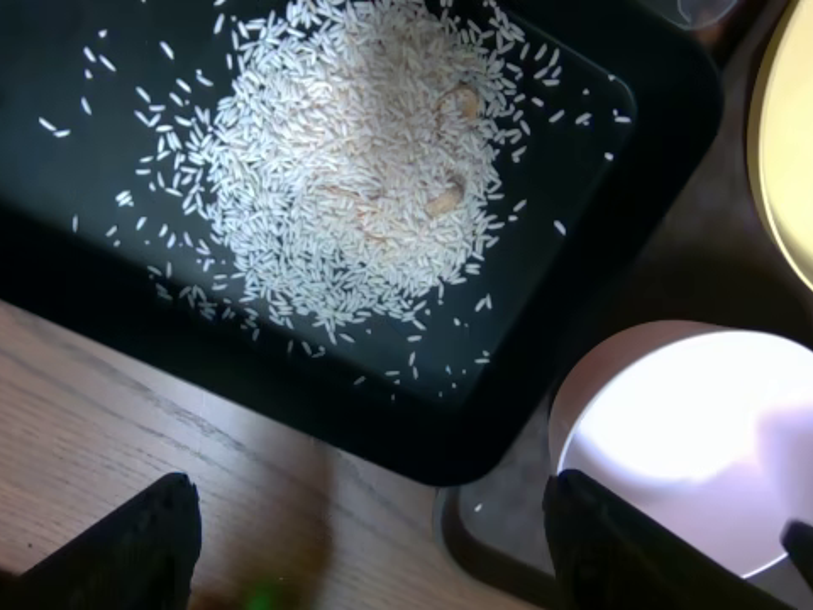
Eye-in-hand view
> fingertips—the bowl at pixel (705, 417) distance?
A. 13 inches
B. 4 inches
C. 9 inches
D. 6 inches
C
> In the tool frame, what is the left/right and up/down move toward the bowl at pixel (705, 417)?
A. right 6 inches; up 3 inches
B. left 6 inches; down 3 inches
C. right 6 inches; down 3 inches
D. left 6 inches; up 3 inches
C
